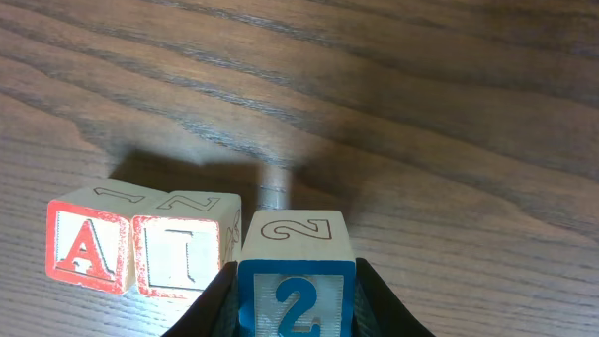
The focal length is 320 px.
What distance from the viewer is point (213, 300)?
71 mm

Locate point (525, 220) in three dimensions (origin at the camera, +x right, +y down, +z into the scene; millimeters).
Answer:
(88, 20, 126)

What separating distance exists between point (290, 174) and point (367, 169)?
3.0 cm

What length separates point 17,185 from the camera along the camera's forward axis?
0.137 meters

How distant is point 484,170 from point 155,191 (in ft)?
0.426

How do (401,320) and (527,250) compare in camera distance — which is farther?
(527,250)

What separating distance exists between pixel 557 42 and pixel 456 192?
6.2cm

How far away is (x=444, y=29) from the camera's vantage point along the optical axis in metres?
0.114

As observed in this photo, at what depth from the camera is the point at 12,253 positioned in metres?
0.144

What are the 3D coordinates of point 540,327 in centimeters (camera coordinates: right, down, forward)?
(10.0, 6.6, 13.5)

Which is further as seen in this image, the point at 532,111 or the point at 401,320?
the point at 532,111

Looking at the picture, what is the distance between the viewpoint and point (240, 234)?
127mm

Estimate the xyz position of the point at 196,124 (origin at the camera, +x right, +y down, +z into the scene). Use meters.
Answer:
(-0.041, -0.018, 0.126)

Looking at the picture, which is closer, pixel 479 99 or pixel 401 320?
pixel 401 320

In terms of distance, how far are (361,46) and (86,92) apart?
0.360 feet

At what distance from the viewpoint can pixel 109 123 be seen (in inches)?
5.05

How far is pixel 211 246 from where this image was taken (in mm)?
103

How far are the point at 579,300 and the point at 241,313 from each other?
0.138 m

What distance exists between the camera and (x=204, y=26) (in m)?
0.118

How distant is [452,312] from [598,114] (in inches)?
3.66

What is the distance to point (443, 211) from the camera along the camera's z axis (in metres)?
0.127
